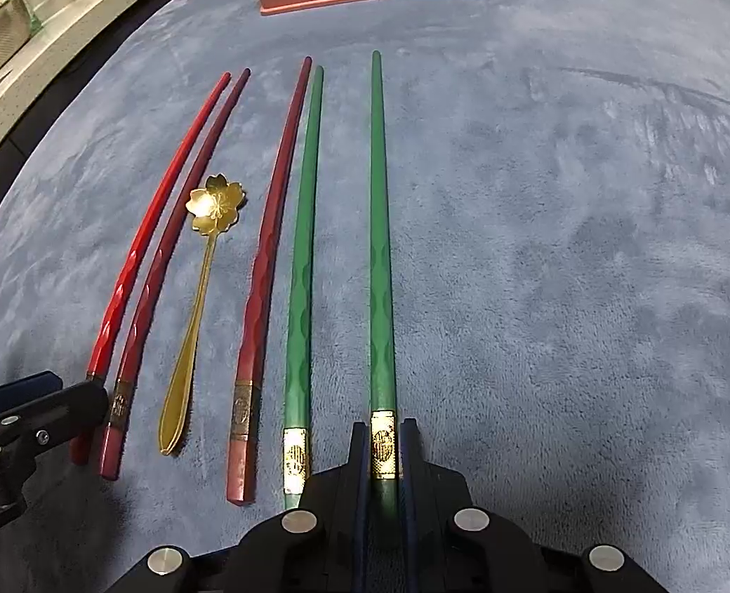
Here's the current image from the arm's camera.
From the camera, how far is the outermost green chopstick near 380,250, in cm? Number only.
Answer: 15.6
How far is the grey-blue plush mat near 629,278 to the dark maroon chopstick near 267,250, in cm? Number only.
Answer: 13.2
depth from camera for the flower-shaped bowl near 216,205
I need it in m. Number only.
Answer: 0.178
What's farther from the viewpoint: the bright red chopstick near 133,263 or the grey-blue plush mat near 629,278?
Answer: bright red chopstick
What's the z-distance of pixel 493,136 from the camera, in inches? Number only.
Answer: 6.8
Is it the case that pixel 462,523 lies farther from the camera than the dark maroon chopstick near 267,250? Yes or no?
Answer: no
